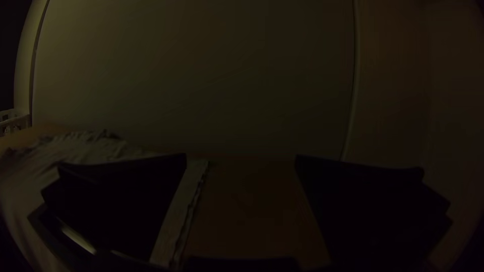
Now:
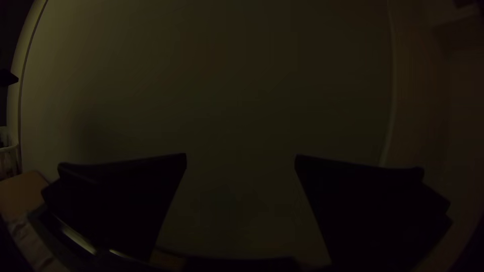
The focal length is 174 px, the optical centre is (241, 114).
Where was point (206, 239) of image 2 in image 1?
[213, 128]
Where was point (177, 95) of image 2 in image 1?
[189, 12]
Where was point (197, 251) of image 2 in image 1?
[205, 146]
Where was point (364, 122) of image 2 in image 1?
[331, 30]
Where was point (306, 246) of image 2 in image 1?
[304, 140]
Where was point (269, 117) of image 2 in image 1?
[254, 20]
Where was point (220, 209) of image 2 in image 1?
[223, 93]
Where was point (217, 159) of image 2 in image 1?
[219, 50]
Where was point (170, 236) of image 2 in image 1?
[181, 133]
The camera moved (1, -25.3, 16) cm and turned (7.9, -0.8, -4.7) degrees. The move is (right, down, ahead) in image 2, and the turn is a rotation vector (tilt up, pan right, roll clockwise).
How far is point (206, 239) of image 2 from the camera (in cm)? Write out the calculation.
Match in image 1: (213, 128)
Lens distortion: too large to triangulate
Depth by eye ≈ 41.4 cm
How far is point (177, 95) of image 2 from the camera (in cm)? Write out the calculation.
Match in image 1: (189, 12)
Lens distortion: too large to triangulate
Depth by eye ≈ 40.7 cm
